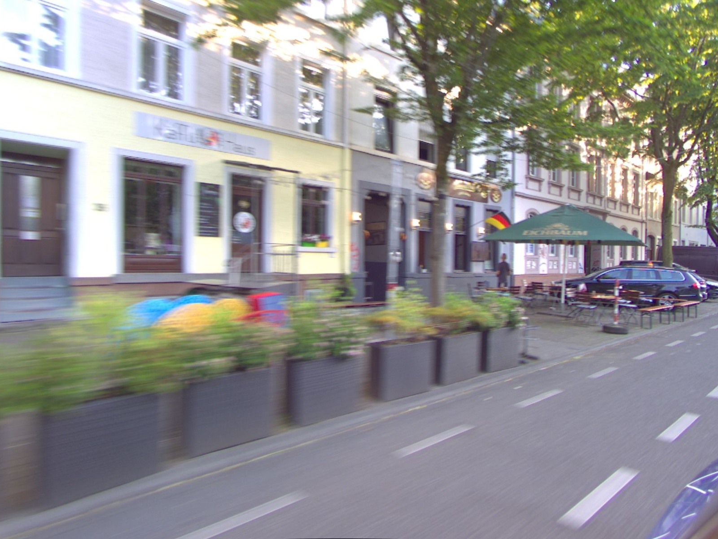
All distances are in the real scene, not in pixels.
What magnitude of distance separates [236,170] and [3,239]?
194 inches

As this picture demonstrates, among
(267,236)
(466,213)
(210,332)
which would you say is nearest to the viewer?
(210,332)

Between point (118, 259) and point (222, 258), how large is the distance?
89.5 inches

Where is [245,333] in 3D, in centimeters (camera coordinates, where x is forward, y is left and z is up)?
(657, 169, -91)

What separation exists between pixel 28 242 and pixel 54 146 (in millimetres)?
1971

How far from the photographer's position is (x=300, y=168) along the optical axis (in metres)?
12.1

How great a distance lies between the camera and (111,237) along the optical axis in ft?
29.3

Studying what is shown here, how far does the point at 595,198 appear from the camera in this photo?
25.6 m

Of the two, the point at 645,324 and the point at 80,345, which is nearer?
the point at 80,345

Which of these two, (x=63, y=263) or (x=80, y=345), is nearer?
(x=80, y=345)

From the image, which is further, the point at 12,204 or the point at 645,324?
the point at 645,324

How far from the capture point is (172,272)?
966 cm

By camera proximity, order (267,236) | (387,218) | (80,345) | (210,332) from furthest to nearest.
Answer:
(387,218)
(267,236)
(80,345)
(210,332)

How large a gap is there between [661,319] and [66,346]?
14.4 m

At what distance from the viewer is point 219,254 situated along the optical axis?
10.5 meters

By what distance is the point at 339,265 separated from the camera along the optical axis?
1309 cm

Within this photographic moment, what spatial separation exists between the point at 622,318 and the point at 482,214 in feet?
21.7

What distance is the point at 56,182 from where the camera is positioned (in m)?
9.13

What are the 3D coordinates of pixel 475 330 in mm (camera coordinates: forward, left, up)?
(6233, -1614, -812)

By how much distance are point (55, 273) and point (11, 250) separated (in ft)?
2.90

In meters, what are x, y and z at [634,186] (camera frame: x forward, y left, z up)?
(29.89, -18.09, 5.26)

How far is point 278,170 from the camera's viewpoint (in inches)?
456

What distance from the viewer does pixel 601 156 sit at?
86.3ft
